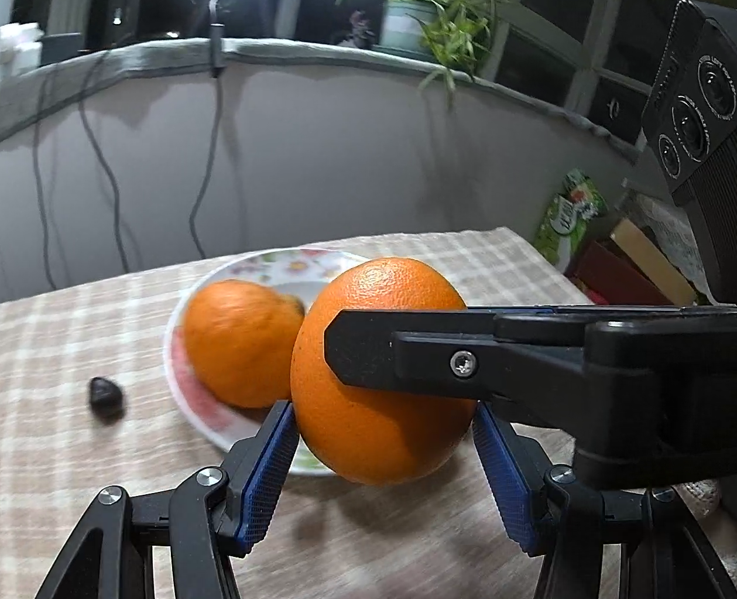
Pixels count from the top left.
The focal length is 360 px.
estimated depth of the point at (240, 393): 15.9 centimetres
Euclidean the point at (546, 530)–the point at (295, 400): 8.0 centimetres
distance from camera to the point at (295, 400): 10.8 centimetres
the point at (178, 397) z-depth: 15.6 centimetres
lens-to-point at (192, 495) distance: 6.6 centimetres
